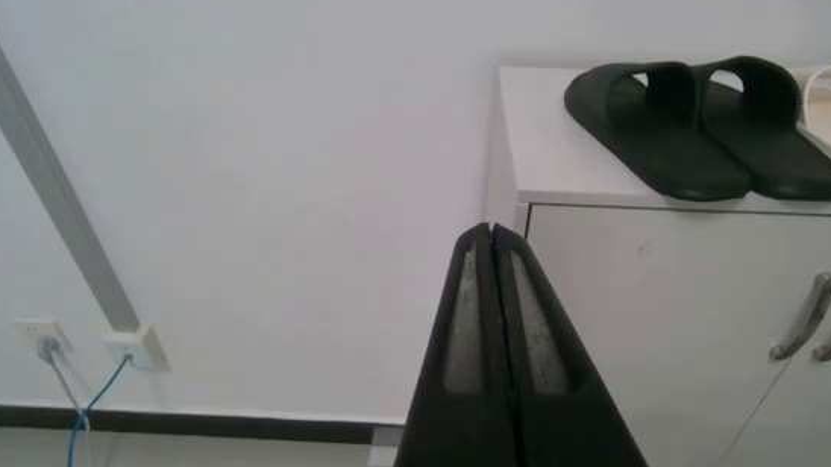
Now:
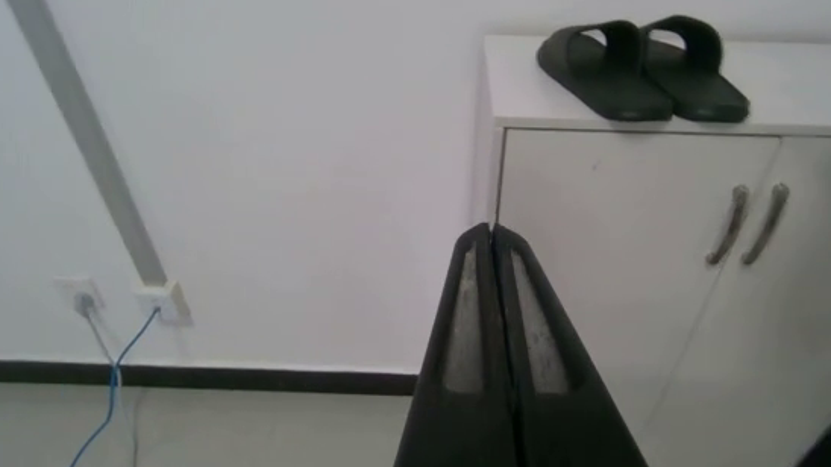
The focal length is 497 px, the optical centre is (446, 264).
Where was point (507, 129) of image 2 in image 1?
[532, 205]
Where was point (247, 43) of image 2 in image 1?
[222, 69]
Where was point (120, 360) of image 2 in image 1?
[92, 405]
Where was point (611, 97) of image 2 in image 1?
[668, 166]
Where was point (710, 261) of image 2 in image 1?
[776, 356]
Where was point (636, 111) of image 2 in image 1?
[701, 189]
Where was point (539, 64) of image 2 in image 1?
[567, 108]
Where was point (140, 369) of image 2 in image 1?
[113, 414]
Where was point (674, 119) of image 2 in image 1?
[749, 195]
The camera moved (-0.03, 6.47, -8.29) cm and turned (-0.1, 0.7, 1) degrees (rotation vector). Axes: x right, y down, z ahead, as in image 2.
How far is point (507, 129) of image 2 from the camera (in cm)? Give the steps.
In image 1: (532, 205)
Lens distortion: small
Corrected for the turn = (532, 205) rotated by (0.1, -0.7, -1) degrees = (525, 203)
Disparity in y = 203 − 129 = 74 px
Pixels from centre = 203 − 264 = -61 px
Depth = (focal length × move down − pixels from centre × move ahead) / disparity = (497 × 6.47 − (-61) × (-8.29)) / 74 = (3215.59 − 505.69) / 74 = 2709.9 / 74 = 36.6 cm
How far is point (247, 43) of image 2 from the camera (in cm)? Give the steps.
In image 1: (222, 69)
Lens distortion: small
Corrected for the turn = (222, 69) rotated by (0.1, -0.7, -1) degrees = (211, 71)
Disparity in x = 211 − 247 = -36 px
Pixels from centre = 211 − 446 = -235 px
Depth = (focal length × move right − pixels from centre × move ahead) / disparity = (497 × (-0.03) − (-235) × (-8.29)) / (-36) = (-14.91 − 1948.15) / (-36) = -1963.06 / (-36) = 54.5 cm
